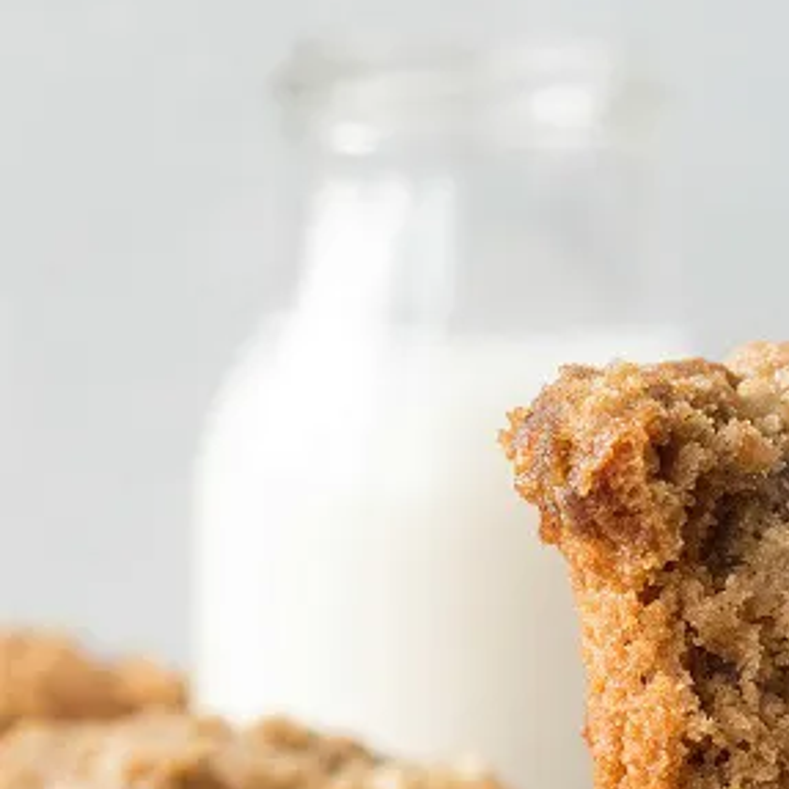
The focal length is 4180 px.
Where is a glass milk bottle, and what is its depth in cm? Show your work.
Position in the image: (419, 410)
Opposite edges: (378, 740), (485, 56)
Size in the image = √((485 − 378)² + (740 − 56)²) = 692 px
Actual size ≈ 9.2 cm
Depth = focal length × actual size ÷ size in the image = 4180 × 9.2 ÷ 692 = 55.6 cm
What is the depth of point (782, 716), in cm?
36.0
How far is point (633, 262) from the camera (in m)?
0.583
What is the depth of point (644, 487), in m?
0.350
